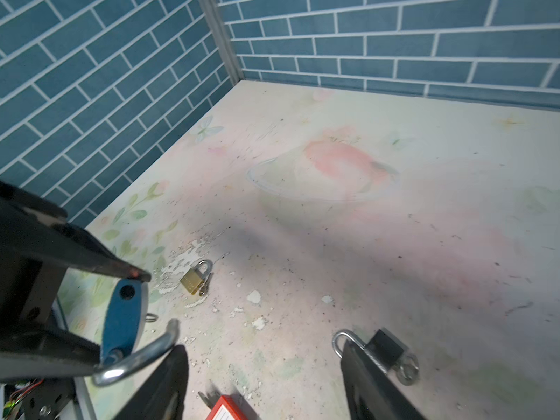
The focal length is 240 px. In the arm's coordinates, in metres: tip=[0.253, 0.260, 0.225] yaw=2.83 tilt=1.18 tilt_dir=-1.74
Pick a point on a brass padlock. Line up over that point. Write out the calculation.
Brass padlock: pixel (196, 279)
Spot straight below the gripper: (326, 398)
Gap right in the image ≈ -0.176 m
Gap up in the image ≈ 0.150 m
Image right, in the arm's axes = (cos(yaw), sin(yaw)) = (cos(2.83), sin(2.83)) = (-0.952, 0.307)
Image up, in the arm's axes = (-sin(yaw), cos(yaw)) = (-0.307, -0.952)
Move = gap right × image right + gap up × image up = -0.176 × (-0.952, 0.307) + 0.150 × (-0.307, -0.952) = (0.122, -0.197) m
New position = tip + move = (0.253, 0.260) + (0.122, -0.197) = (0.375, 0.063) m
Length of the move = √(0.122² + (-0.197)²) = 0.232 m
Lined up before moving (within 0.02 m)? 0.232 ≥ 0.02, so no
